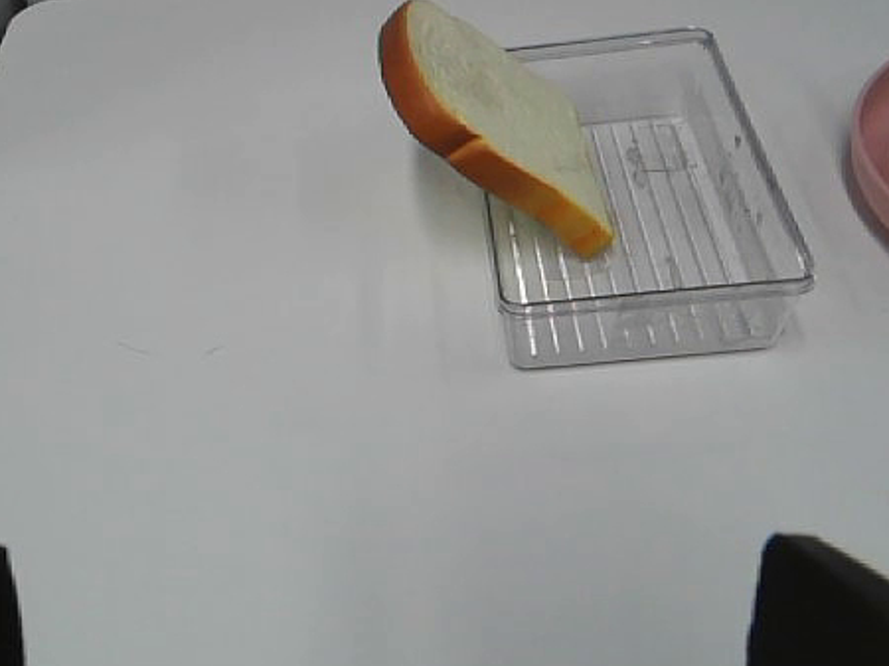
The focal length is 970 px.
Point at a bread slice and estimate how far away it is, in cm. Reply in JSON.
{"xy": [469, 99], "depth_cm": 44.3}
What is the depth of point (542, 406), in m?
0.434
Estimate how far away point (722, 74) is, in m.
0.489
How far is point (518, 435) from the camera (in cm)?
42.4
